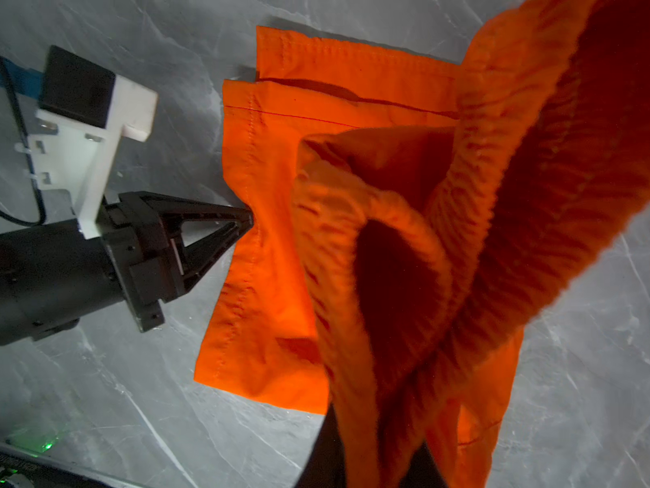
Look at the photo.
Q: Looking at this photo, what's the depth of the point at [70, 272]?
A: Approximately 176 mm.
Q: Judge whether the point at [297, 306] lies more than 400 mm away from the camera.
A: no
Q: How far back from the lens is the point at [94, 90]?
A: That's 167 mm.
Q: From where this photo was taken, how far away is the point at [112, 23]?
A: It's 268 mm away.
